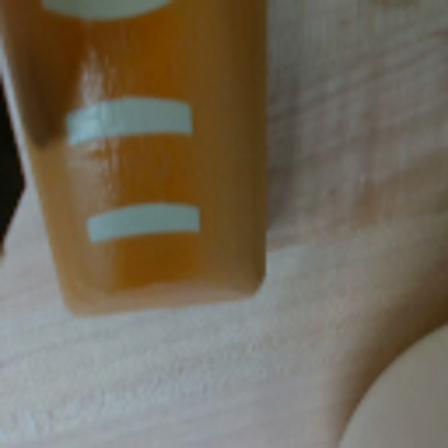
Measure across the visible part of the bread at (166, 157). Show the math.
True span ≈ 4.8 cm
Opposite edges: (22, 157), (264, 157)
Span in the image = 264 - 22 = 242 px
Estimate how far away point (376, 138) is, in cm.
10.2
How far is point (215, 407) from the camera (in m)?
0.135
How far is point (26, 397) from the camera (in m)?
0.129
